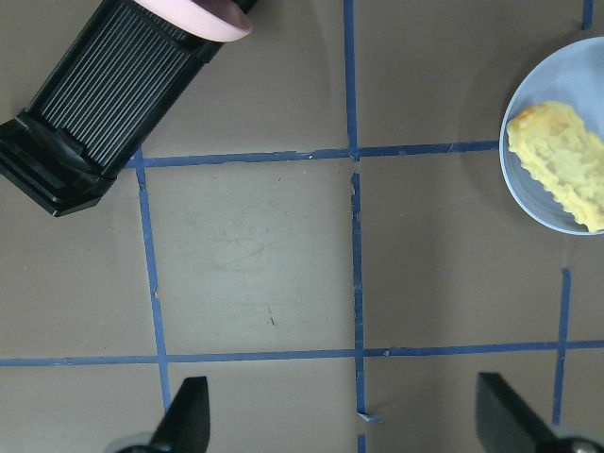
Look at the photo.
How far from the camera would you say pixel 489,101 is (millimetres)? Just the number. 465
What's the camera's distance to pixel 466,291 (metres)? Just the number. 0.507
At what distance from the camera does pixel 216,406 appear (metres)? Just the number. 0.546
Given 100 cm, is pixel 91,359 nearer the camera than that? Yes
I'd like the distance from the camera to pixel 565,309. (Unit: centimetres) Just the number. 50.9
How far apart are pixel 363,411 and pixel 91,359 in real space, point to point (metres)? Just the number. 0.342
